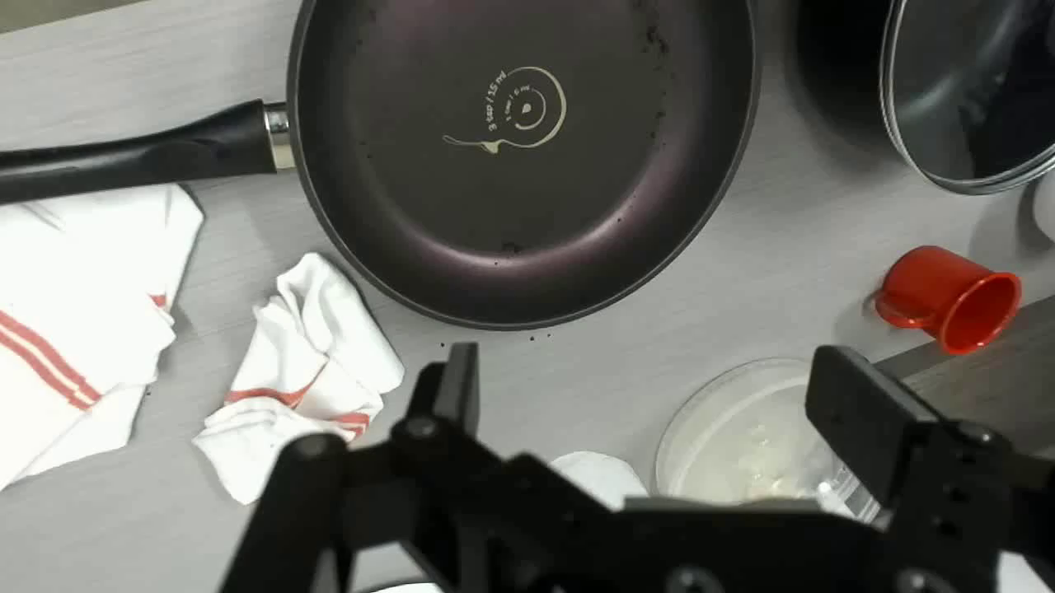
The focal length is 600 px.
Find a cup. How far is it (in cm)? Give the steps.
Pixel: (946, 297)
Opposite edges: (891, 269), (1006, 326)
Span in pixels = sqrt((1006 - 891)^2 + (326 - 269)^2) = 128 px
Physical span ≈ 12.9 cm
Depth = focal length * physical span / span in pixels = 600 * 12.9 / 128 = 60.5 cm
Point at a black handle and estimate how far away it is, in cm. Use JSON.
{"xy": [218, 147], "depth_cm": 33.5}
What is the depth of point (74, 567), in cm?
51.4
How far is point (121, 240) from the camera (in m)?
0.38
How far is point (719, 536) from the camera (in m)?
0.09
